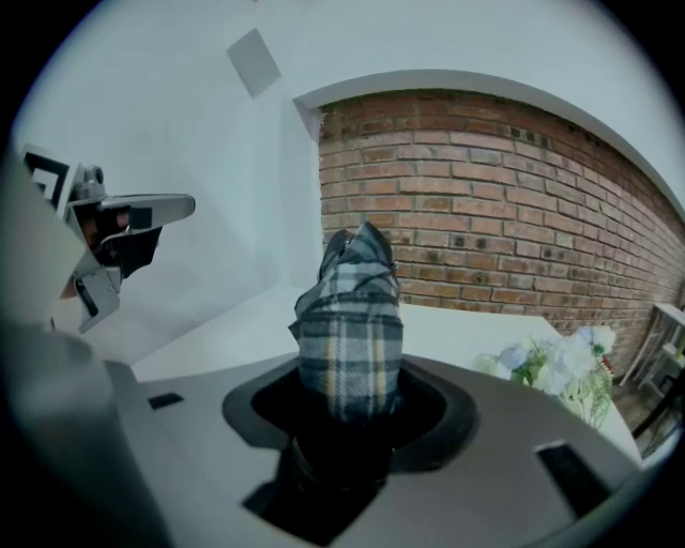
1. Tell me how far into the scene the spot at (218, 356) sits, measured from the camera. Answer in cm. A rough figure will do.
23
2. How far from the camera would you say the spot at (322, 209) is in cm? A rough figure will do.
62
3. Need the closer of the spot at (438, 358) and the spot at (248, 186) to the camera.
spot at (438, 358)
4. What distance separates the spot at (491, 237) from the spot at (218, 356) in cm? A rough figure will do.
80
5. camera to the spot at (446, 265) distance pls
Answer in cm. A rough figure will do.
51
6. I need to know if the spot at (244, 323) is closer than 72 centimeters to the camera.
yes
